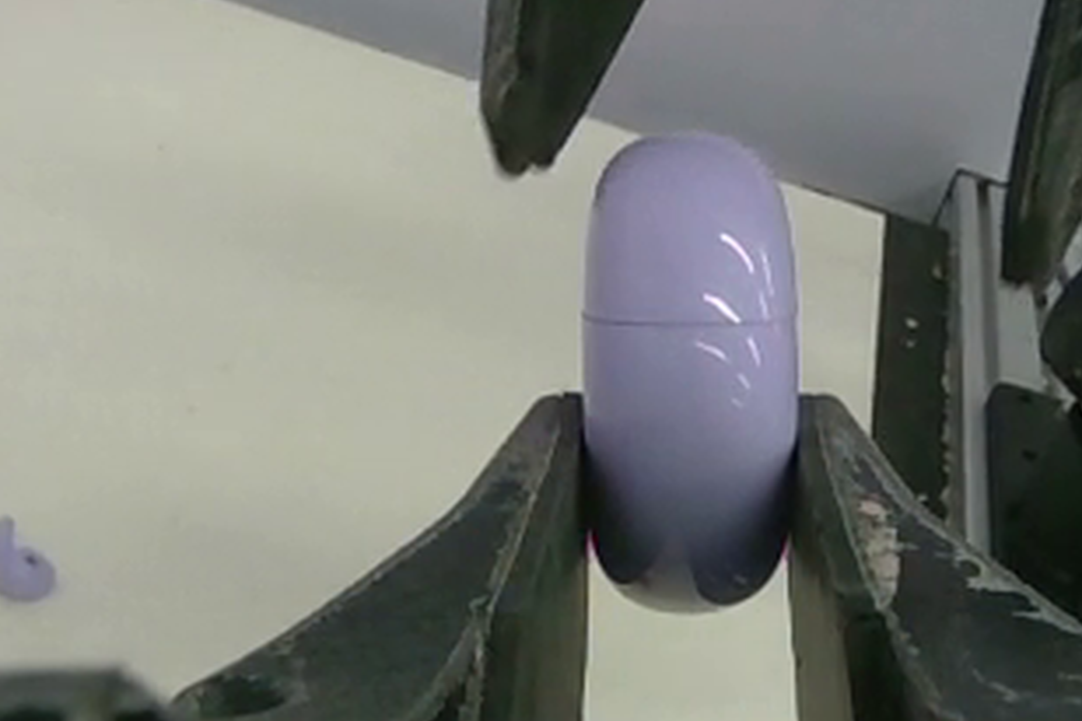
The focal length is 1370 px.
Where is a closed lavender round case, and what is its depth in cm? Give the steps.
Pixel: (691, 355)
Opposite edges: (691, 134), (691, 610)
Span in pixels = 610 - 134 = 476 px
Actual span ≈ 4.4 cm
Depth = focal length · actual span / span in pixels = 1370 · 4.4 / 476 = 12.7 cm
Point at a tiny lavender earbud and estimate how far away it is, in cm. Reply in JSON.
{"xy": [19, 558], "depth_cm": 40.6}
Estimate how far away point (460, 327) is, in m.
0.572
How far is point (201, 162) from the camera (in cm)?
61.4
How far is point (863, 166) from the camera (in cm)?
82.6
